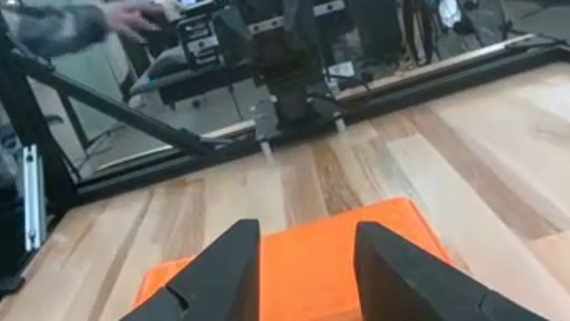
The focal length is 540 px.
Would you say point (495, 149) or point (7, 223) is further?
point (7, 223)

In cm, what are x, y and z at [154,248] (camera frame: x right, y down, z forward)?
(-14.1, 9.4, 58.2)

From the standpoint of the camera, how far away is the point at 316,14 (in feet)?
1.915

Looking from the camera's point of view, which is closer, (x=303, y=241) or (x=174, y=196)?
(x=303, y=241)

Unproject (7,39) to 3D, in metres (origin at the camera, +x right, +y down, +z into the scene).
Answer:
(-0.369, -0.161, 0.700)

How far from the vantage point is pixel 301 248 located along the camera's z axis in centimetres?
36.8

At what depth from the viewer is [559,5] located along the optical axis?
4.272 meters

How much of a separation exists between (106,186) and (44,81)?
0.557 feet

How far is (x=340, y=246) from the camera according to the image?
0.358 m

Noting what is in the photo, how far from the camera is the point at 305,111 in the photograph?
2.488ft

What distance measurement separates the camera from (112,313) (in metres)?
0.483

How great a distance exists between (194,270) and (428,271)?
0.035 meters

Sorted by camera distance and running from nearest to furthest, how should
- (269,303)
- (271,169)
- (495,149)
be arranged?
(269,303), (495,149), (271,169)

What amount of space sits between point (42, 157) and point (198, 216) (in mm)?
281

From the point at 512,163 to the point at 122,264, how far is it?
40.2 centimetres

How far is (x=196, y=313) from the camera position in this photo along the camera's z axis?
0.068 m

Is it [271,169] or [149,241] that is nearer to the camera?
[149,241]

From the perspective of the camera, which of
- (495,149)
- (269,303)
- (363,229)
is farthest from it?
(495,149)

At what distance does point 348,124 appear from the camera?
76.0 centimetres

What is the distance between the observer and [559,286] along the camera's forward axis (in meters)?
0.357

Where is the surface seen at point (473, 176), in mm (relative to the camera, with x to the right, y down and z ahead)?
(177, 15, 525)

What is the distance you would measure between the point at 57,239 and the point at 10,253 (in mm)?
71

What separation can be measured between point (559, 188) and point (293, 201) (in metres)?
0.253
